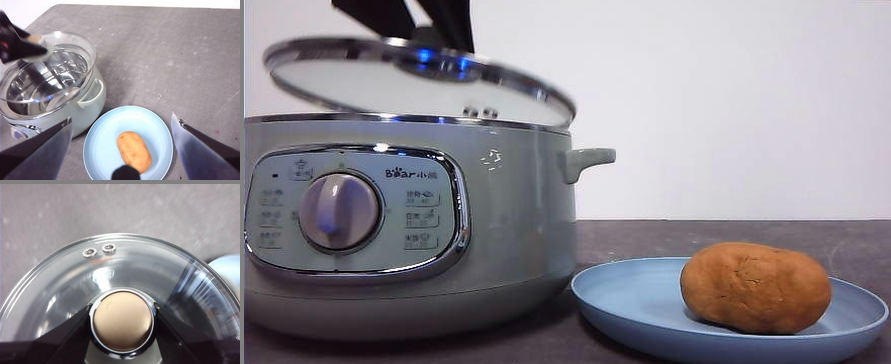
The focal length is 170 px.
- From the camera's viewpoint, is the point at (41, 294) closer in than the point at (54, 206)? Yes or no?
= yes
- In terms of distance to the camera, which is greater: the point at (49, 327) or the point at (124, 304)?
= point at (49, 327)
- At what distance from the camera does the point at (14, 233) appear in centimeters? Number only.
= 39.8
- Find out if the point at (116, 221) is farther than 60 cm from the camera
Yes or no?
= no
